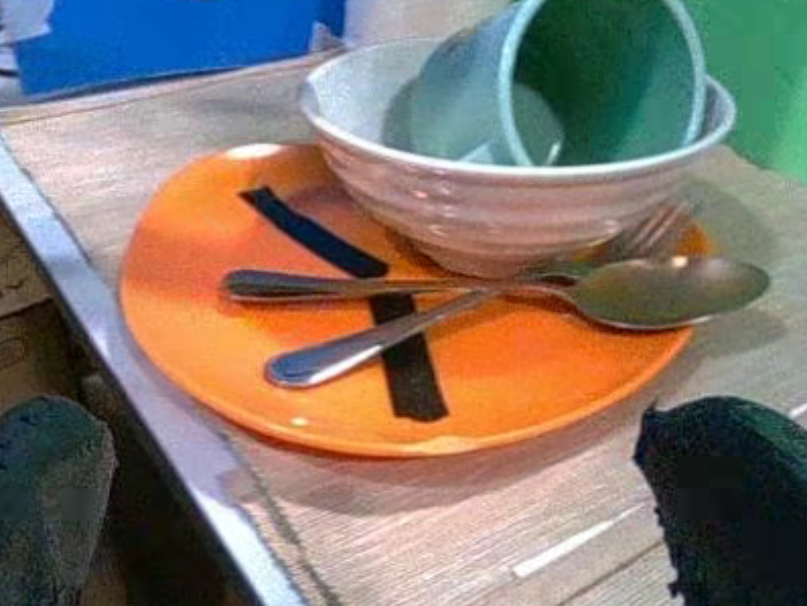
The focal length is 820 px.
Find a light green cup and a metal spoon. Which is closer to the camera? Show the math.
Light green cup: at (619, 100), depth ≈ 31.0 cm
Metal spoon: at (641, 296), depth ≈ 27.7 cm
Depths: 27.7 < 31.0
Answer: metal spoon
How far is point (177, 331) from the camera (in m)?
0.295
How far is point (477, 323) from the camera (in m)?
0.292
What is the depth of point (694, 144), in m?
0.259
